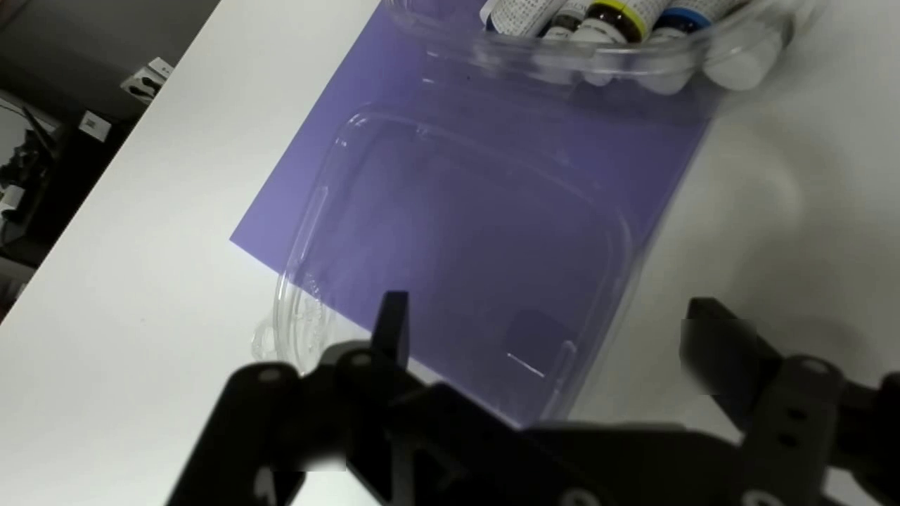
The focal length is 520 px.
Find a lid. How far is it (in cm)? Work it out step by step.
Location: (451, 218)
Endpoints: (431, 369), (492, 126)
Span in the image = √((492 - 431)² + (369 - 126)²) = 251 px
True span ≈ 12.2 cm
Depth = focal length × true span / span in the image = 520 × 12.2 / 251 = 25.3 cm
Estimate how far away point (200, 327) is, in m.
0.329
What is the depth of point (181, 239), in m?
0.393
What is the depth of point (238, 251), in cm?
34.2
